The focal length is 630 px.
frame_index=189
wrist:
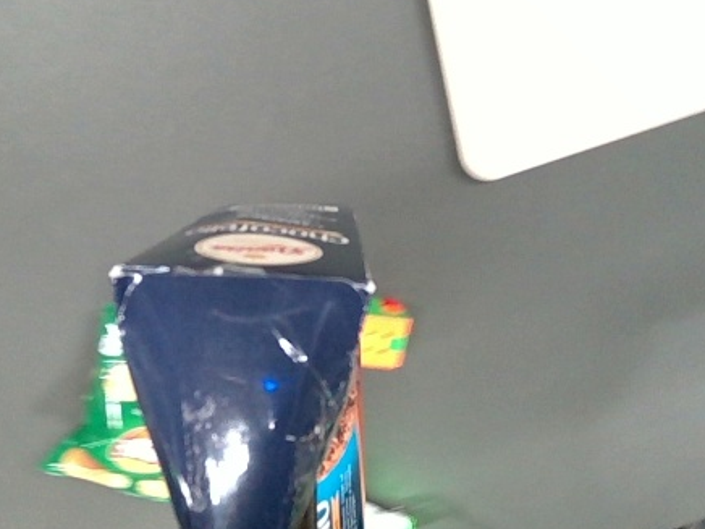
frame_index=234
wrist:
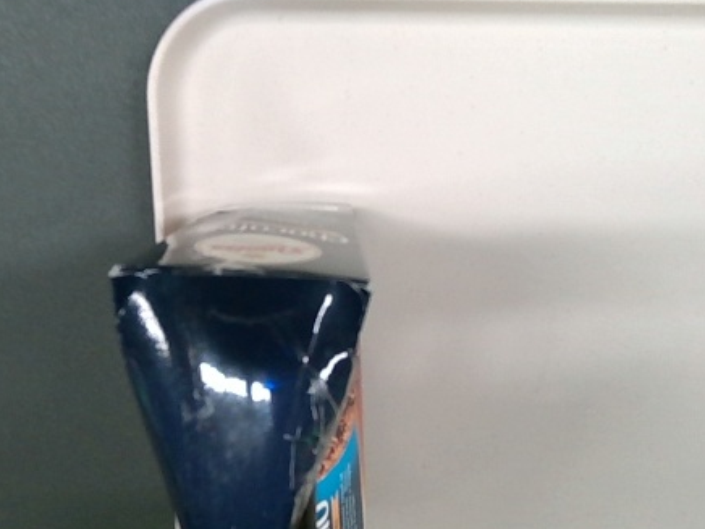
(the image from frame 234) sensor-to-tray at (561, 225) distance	24.7 centimeters
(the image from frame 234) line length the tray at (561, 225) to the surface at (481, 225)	3.2 centimeters
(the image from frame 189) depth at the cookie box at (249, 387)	9.7 centimeters
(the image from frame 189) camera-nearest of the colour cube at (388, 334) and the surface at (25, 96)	The surface at (25, 96)
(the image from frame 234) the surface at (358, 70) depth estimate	22.5 centimeters
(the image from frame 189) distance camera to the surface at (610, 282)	60.3 centimeters
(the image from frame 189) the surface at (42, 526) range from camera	55.6 centimeters
